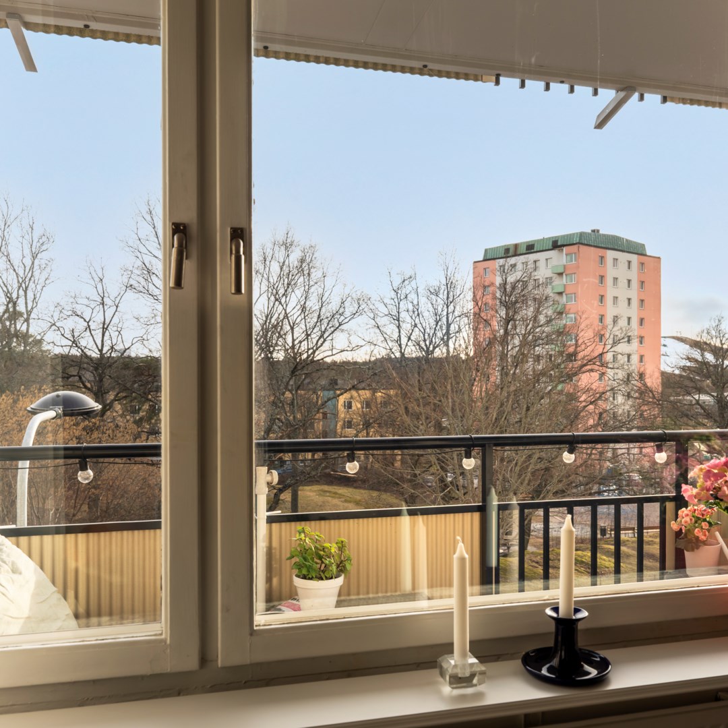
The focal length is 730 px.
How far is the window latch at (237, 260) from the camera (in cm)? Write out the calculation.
Endpoints: (237, 227), (237, 294)
Real span ≈ 9.8 cm
Span in pixels = 294 - 227 = 67 px
Distance from the camera = focal length × real span / span in pixels = 730 × 9.8 / 67 = 106.8 cm
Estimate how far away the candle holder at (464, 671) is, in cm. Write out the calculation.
Endpoints: (438, 671), (486, 671)
Real span ≈ 7.3 cm
Span in pixels = 486 - 438 = 48 px
Distance from the camera = focal length × real span / span in pixels = 730 × 7.3 / 48 = 111.0 cm
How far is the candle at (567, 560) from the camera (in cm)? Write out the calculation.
Endpoints: (568, 514), (565, 617)
Real span ≈ 16.3 cm
Span in pixels = √((568 - 565)² + (617 - 514)²) = 103 px
Distance from the camera = focal length × real span / span in pixels = 730 × 16.3 / 103 = 115.5 cm
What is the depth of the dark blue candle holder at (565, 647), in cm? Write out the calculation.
Endpoints: (521, 661), (609, 661)
Real span ≈ 13.9 cm
Span in pixels = 609 - 521 = 88 px
Distance from the camera = focal length × real span / span in pixels = 730 × 13.9 / 88 = 115.3 cm
